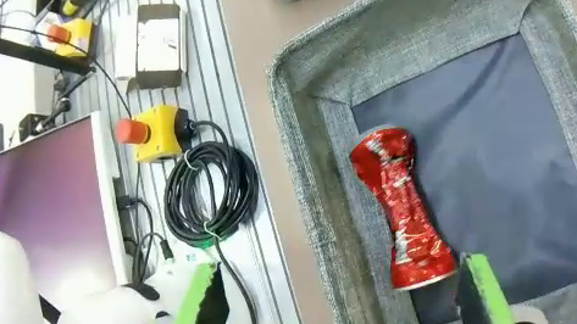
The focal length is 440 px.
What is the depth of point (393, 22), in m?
0.346
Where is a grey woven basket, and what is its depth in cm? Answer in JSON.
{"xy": [310, 147], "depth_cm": 34.9}
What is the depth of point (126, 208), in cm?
70.0
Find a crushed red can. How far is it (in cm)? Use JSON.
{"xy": [403, 223], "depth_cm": 32.0}
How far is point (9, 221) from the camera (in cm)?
68.1
